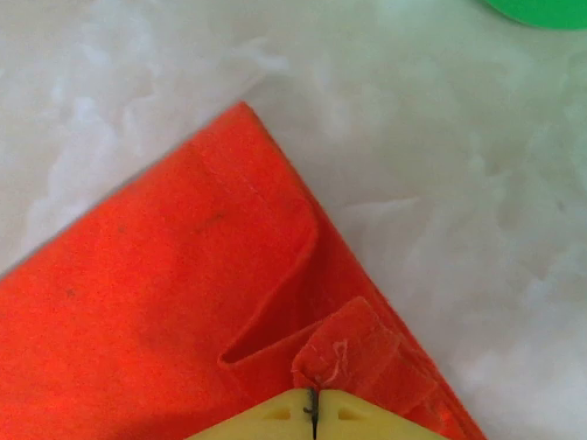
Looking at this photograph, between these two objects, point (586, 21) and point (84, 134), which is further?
point (84, 134)

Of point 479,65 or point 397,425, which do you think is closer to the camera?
point 397,425

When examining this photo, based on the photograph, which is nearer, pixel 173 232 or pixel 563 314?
pixel 563 314

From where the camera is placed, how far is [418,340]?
0.132 meters

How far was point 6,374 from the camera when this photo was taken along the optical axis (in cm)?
14.6

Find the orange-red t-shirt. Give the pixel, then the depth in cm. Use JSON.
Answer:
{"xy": [139, 330], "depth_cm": 14.3}

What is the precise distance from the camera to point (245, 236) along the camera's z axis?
14.3 cm

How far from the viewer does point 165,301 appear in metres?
0.143

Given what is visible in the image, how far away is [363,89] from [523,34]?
53 mm

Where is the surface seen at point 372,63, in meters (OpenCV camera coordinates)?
(0.026, -0.050, 0.149)

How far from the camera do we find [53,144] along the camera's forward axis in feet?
0.530

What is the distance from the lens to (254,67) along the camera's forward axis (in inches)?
6.10

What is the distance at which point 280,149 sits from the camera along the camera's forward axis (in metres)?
0.148

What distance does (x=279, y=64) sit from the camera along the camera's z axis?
154 millimetres

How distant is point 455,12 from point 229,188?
0.302 ft

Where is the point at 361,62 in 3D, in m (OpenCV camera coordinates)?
(0.022, -0.051, 0.149)

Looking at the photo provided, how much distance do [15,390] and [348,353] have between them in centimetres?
10.9

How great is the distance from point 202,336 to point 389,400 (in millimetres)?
59
